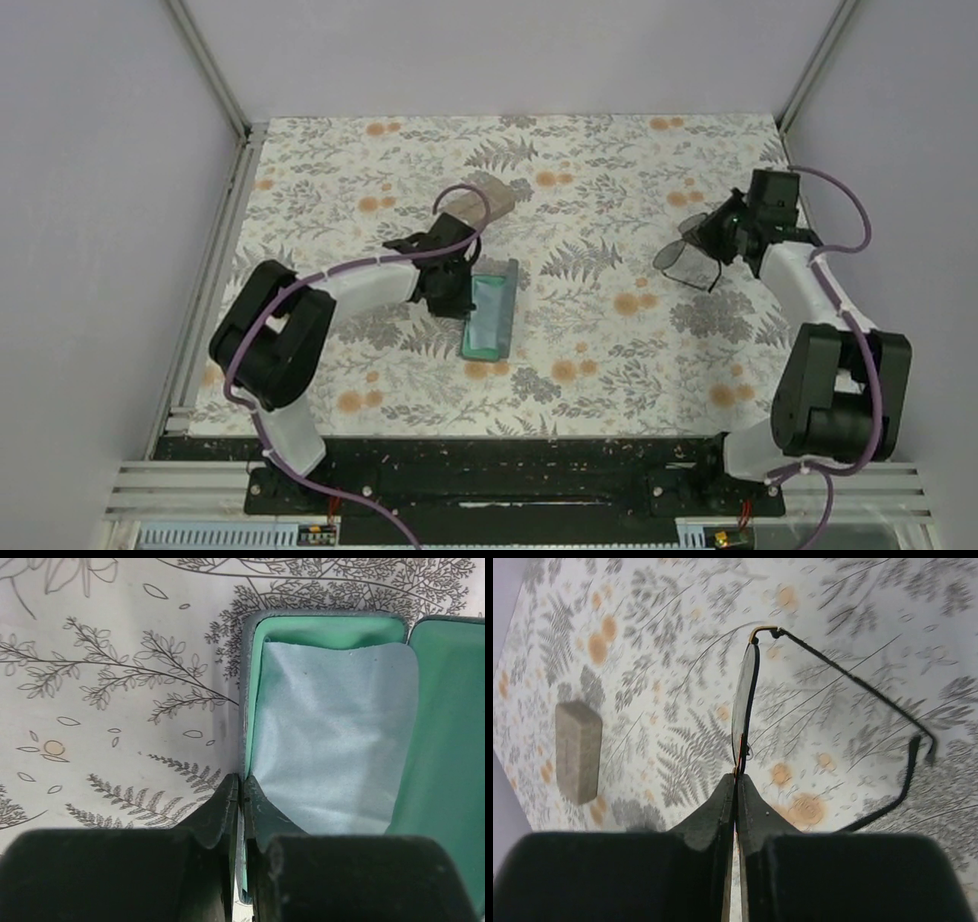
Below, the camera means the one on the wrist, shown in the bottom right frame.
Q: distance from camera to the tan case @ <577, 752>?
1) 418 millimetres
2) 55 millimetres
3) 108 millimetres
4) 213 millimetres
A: 1)
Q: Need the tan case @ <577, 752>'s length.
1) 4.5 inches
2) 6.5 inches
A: 2)
